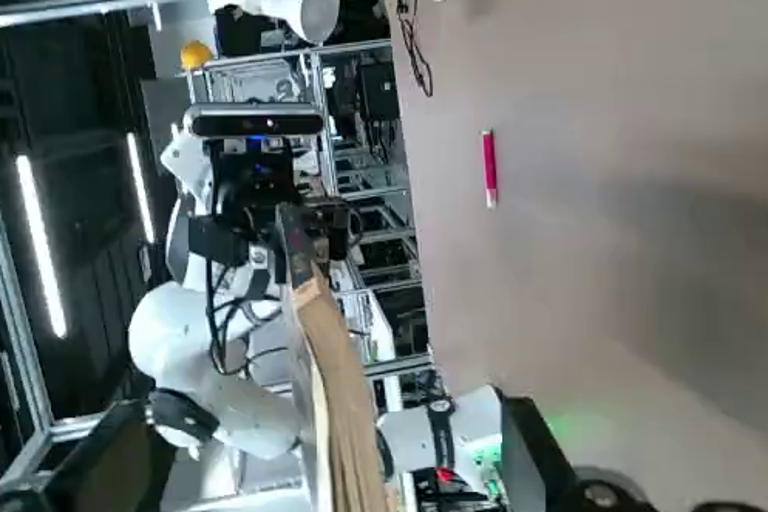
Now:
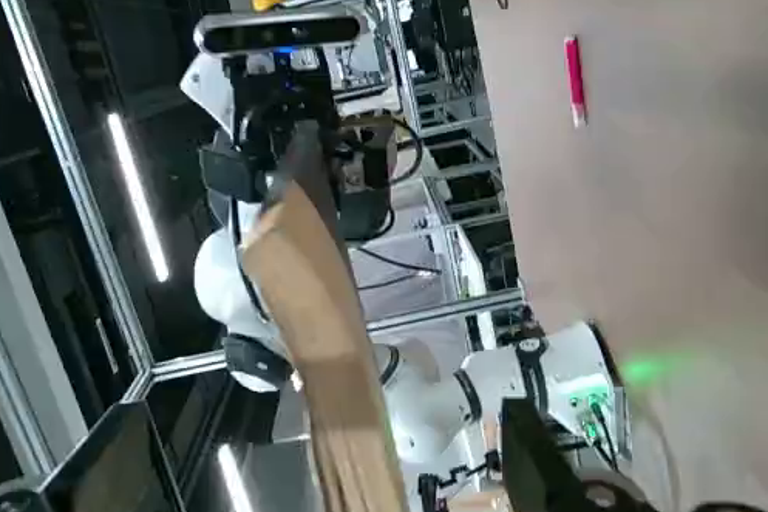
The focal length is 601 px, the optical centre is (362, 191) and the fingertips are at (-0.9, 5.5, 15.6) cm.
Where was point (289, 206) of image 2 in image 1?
[318, 280]
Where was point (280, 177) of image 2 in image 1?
[298, 255]
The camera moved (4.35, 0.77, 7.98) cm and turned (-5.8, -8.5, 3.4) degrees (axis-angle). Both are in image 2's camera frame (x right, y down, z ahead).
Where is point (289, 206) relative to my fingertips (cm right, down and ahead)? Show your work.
In image 1: (318, 280)
Lens distortion: small
With the camera's turn undone = (318, 280) rotated by (5.8, 8.5, -3.4) degrees = (411, 218)
Shift in x = 411 - 289 = 122 px
Pixels from centre = 411 - 362 = 49 px
Depth = (focal length * move right - pixels from centre * move ahead) / shift = (601 * 4.35 - 49 * 7.98) / 122 = (2614.35 - 391.02) / 122 = 2223.33 / 122 = 18.2 cm
Right of the camera = (x - centre x) * depth / focal length = (289 - 362) * 18.2 / 601 = -2.2 cm
Down from the camera = (y - centre y) * depth / focal length = (206 - 191) * 18.2 / 601 = 0.5 cm
Offset = (right, down, depth) - fingertips = (-2.2, 0.5, 18.2) - (-0.9, 5.5, 15.6) = (-1.3, -5.0, 2.6) cm
Would the fingertips close on that exact spot? no
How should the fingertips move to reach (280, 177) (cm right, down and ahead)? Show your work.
In image 1: (298, 255)
Lens distortion: small
With the camera's turn undone = (298, 255) rotated by (5.8, 8.5, -3.4) degrees = (390, 195)
Shift in x = 390 - 280 = 110 px
Pixels from centre = 390 - 362 = 28 px
Depth = (focal length * move right - pixels from centre * move ahead) / shift = (601 * 4.35 - 28 * 7.98) / 110 = (2614.35 - 223.44) / 110 = 2390.91 / 110 = 21.7 cm
Right of the camera = (x - centre x) * depth / focal length = (280 - 362) * 21.7 / 601 = -3.0 cm
Down from the camera = (y - centre y) * depth / focal length = (177 - 191) * 21.7 / 601 = -0.5 cm
Offset = (right, down, depth) - fingertips = (-3.0, -0.5, 21.7) - (-0.9, 5.5, 15.6) = (-2.1, -6.0, 6.1) cm
Would the fingertips close on that exact spot? no
